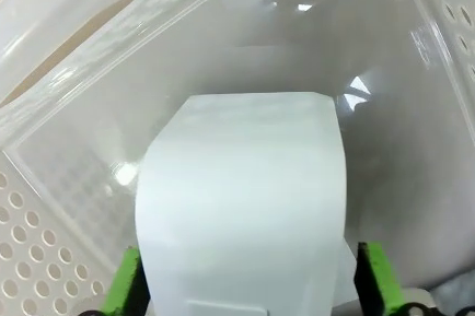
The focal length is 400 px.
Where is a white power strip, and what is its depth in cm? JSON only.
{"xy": [240, 192], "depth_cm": 8.5}
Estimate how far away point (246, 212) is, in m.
0.08
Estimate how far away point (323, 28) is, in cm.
13.5
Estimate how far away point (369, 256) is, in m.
0.14
